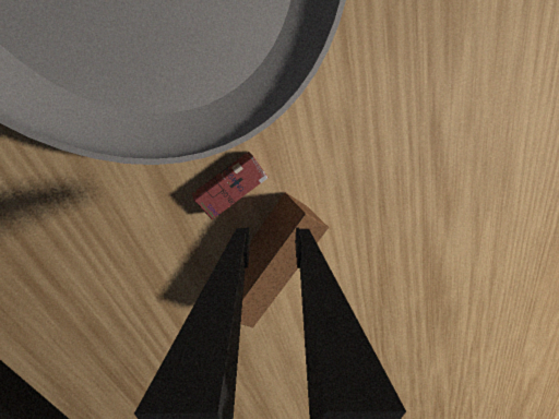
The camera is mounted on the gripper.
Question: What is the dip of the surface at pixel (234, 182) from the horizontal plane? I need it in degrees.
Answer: about 0°

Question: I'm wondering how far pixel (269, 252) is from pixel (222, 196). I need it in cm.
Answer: about 5.4 centimetres

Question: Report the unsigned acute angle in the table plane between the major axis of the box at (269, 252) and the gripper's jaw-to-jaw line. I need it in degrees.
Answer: about 54°

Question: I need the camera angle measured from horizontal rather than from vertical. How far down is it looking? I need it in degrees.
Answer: about 59°

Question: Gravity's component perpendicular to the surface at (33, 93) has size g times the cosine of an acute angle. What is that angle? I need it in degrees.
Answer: about 27°

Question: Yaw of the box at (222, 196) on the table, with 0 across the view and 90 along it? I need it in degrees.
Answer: about 32°

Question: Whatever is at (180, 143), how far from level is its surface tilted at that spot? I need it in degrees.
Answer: about 39°

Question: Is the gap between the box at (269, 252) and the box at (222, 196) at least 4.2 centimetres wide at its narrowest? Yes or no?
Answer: no

